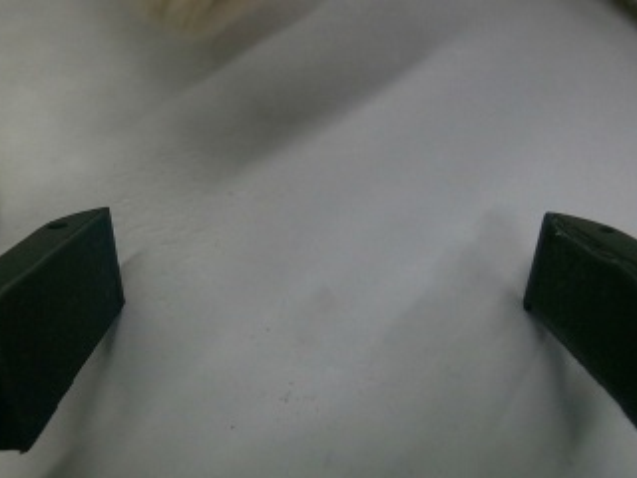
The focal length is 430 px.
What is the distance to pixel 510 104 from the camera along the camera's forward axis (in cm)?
12.5

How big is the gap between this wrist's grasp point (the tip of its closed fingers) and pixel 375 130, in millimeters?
34

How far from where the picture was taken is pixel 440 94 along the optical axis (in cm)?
12.5

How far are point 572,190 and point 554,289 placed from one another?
45 mm

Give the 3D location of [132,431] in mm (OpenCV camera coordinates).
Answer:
(-37, 38, 84)

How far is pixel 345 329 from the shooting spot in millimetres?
95

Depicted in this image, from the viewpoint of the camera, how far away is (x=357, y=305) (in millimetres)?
97

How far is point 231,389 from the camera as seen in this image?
88 millimetres

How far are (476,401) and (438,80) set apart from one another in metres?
0.087

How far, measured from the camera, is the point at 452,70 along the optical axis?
0.422ft

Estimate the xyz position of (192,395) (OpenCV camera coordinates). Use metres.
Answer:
(-0.026, 0.032, 0.088)

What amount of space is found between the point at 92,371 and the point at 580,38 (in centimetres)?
16.5

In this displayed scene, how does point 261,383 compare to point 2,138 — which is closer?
point 261,383

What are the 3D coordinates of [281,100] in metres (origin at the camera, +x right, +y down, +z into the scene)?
(-0.010, -0.039, 0.120)

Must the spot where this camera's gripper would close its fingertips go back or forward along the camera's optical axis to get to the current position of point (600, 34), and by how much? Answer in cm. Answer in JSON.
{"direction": "forward", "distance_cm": 2.7}

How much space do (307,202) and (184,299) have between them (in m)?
0.038

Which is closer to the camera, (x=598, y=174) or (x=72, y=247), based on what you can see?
(x=72, y=247)

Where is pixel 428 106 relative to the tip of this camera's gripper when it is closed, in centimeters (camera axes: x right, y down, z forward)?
(2.7, -3.9, 1.1)

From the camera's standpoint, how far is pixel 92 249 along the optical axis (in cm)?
7.5

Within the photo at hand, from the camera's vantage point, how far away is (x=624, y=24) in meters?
0.142

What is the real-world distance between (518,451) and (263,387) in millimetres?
52

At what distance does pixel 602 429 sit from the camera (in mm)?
90

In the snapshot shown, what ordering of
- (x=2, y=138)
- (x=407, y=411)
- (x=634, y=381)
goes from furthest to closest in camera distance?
1. (x=2, y=138)
2. (x=407, y=411)
3. (x=634, y=381)

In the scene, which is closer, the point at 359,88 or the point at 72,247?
the point at 72,247

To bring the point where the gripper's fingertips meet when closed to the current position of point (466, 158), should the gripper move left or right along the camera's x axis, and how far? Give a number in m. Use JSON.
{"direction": "right", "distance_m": 0.035}

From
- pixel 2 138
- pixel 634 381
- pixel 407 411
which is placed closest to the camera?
pixel 634 381

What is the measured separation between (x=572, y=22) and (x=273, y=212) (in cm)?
11.6
